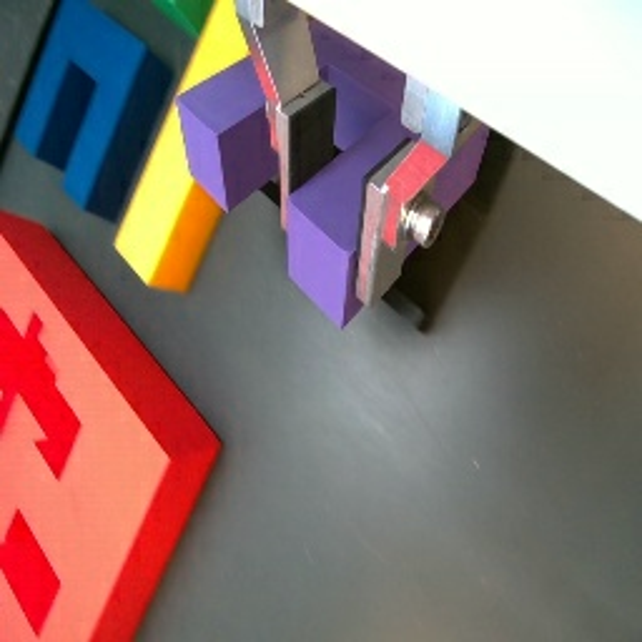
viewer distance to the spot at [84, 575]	23.5 cm
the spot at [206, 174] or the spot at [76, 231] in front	the spot at [206, 174]
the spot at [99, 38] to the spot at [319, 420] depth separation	4.7 cm
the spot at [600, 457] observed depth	19.0 cm
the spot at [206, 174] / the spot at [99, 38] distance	18.3 cm
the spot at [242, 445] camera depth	26.2 cm
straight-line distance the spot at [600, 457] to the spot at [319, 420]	14.6 cm
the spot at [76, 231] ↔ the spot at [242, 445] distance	20.6 cm
